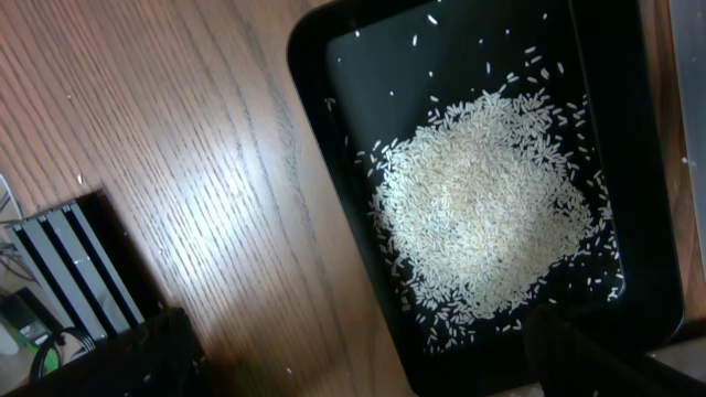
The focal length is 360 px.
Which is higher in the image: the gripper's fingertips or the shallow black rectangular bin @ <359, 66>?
The shallow black rectangular bin @ <359, 66>
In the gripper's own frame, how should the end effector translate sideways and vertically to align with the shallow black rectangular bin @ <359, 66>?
Right by 0.003 m / up by 0.047 m
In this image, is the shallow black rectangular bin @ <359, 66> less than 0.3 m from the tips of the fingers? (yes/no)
Yes
